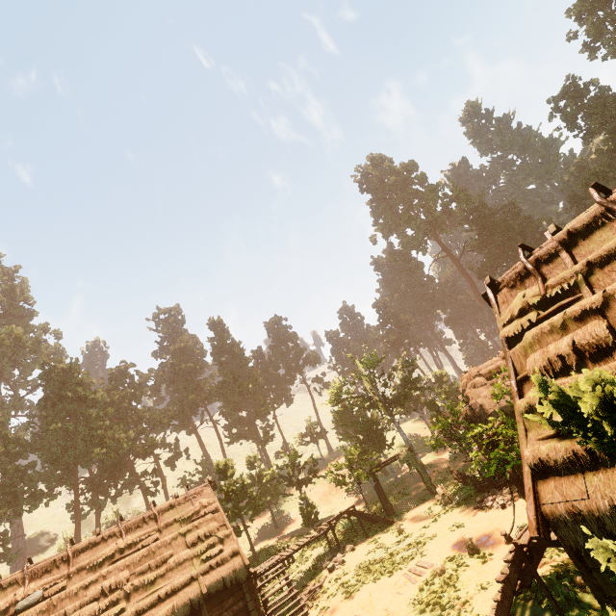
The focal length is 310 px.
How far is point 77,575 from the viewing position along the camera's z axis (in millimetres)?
14938

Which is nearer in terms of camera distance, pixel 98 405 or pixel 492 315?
pixel 98 405

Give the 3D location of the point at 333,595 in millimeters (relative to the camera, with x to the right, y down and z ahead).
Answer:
(1255, 14138, 15156)

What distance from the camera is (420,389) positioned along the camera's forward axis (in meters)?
33.0

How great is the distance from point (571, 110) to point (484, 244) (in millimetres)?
23974

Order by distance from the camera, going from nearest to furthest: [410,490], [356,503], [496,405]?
[496,405]
[410,490]
[356,503]

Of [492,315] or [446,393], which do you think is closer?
[446,393]

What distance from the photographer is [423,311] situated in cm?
6462

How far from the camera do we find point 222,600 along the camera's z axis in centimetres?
1437

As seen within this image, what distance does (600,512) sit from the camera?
4.60 m

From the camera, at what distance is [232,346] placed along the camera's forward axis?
195 ft

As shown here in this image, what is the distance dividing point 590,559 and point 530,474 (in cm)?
127

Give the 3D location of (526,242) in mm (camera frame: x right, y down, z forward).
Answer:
(36718, -11104, 51875)

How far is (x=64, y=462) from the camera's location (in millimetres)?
35969

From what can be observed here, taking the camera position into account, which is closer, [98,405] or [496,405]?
[496,405]

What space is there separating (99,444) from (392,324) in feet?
175

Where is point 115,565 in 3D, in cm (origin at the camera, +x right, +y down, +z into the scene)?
(-942, 1264, 1512)

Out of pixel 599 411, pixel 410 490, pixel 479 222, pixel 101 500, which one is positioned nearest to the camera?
pixel 599 411

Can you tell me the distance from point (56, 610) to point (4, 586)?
3333mm

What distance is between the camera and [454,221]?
63906 millimetres

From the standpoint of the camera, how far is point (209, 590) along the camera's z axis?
46.3ft

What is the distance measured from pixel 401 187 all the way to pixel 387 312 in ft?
82.9

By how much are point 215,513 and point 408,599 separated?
11.1 m
